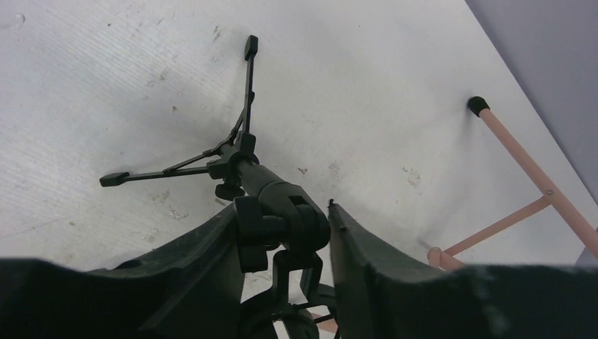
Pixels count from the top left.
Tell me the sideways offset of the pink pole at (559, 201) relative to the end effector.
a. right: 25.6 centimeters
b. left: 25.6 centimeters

a

